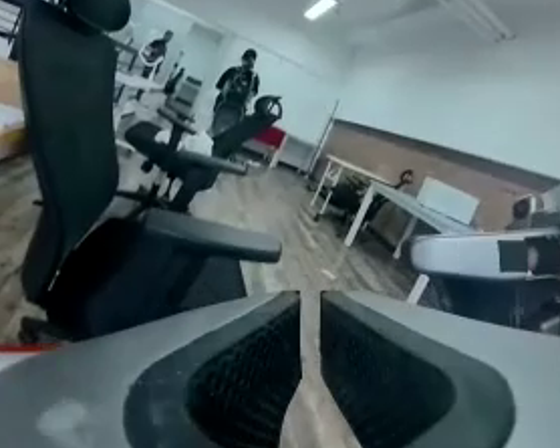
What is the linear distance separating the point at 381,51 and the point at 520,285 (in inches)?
210.27

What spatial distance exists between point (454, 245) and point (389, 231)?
3.684 metres

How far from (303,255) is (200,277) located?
172.6cm

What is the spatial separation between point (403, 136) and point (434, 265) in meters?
3.953

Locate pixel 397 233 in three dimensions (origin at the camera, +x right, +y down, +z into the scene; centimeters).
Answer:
(139.5, 14.5, 353.6)

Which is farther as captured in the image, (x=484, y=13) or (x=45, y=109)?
(x=484, y=13)

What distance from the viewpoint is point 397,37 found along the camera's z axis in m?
4.023

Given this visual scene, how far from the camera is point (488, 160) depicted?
250.9cm

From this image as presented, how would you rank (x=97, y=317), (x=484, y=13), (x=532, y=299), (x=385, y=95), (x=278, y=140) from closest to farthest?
(x=532, y=299), (x=97, y=317), (x=484, y=13), (x=385, y=95), (x=278, y=140)

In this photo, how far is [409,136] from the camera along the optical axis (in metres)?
3.537

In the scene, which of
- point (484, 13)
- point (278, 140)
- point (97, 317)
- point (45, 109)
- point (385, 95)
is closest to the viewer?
point (45, 109)

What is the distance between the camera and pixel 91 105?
66.0 centimetres

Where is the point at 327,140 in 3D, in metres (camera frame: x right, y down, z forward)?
(0.910, -1.589, 5.641)

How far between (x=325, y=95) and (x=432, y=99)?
2.514 m

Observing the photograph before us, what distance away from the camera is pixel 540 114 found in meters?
1.969

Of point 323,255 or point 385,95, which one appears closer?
point 323,255

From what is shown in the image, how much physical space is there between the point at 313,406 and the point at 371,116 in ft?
13.742

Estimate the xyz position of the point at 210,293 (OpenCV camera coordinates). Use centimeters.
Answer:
(-18.3, 18.7, 82.5)

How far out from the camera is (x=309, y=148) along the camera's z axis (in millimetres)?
5684

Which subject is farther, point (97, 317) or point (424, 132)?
point (424, 132)

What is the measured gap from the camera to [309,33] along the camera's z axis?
490.0 centimetres

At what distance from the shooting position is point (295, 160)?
18.826 ft

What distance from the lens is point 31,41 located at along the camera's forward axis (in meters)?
0.371
